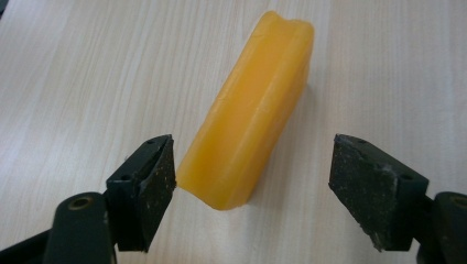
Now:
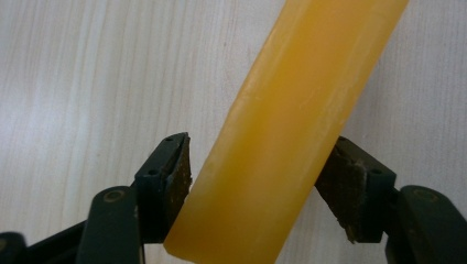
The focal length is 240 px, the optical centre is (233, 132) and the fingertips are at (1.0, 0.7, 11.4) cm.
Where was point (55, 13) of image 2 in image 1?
[105, 61]
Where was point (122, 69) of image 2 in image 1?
[149, 98]
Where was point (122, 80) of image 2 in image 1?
[148, 106]
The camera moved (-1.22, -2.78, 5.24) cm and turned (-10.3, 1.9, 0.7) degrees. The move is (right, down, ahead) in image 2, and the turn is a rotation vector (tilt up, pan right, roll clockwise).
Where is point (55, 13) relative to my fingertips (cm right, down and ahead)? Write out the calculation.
Same point in image 1: (105, 61)
Lens distortion: small
With the camera's turn undone = (105, 61) rotated by (10.3, -1.9, -0.7) degrees = (83, 11)
Shift in x = 83 - 55 = 28 px
Pixels from centre = 83 - 233 = -150 px
Depth = (focal length * move right - pixels from centre * move ahead) / shift = (240 * (-1.22) - (-150) * 5.24) / 28 = (-292.8 - (-786)) / 28 = 493.2 / 28 = 17.6 cm
Right of the camera ≈ -13.2 cm
Down from the camera ≈ -8.8 cm
Offset = (right, down, depth) - fingertips = (-13.2, -8.8, 17.6) - (1.0, 0.7, 11.4) = (-14.2, -9.5, 6.2) cm
Between the fingers? no
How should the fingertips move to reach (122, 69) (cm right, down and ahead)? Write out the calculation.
Same point in image 1: (149, 98)
Lens distortion: small
With the camera's turn undone = (149, 98) rotated by (10.3, -1.9, -0.7) degrees = (135, 53)
Shift in y = 53 - 69 = -16 px
Pixels from centre = 53 - 132 = -79 px
Depth = (focal length * move down - pixels from centre * move ahead) / shift = (240 * (-2.78) - (-79) * 5.24) / (-16) = (-667.2 - (-413.96)) / (-16) = -253.24 / (-16) = 15.8 cm
Right of the camera = (x - centre x) * depth / focal length = (122 - 233) * 15.8 / 240 = -7.3 cm
Down from the camera = (y - centre y) * depth / focal length = (69 - 132) * 15.8 / 240 = -4.1 cm
Offset = (right, down, depth) - fingertips = (-7.3, -4.1, 15.8) - (1.0, 0.7, 11.4) = (-8.3, -4.8, 4.4) cm
Between the fingers? no
